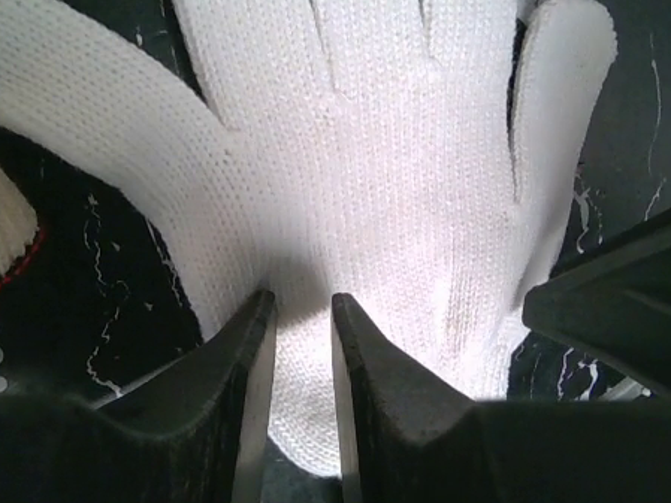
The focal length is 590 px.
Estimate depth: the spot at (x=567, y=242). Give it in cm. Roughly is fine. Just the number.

21

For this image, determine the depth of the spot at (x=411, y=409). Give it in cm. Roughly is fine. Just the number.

8

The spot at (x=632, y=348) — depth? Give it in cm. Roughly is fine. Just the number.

17

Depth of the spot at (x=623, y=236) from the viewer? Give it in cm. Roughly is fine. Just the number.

18

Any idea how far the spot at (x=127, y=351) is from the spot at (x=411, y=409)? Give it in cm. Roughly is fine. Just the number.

9

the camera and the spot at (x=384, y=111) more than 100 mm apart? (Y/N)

Y

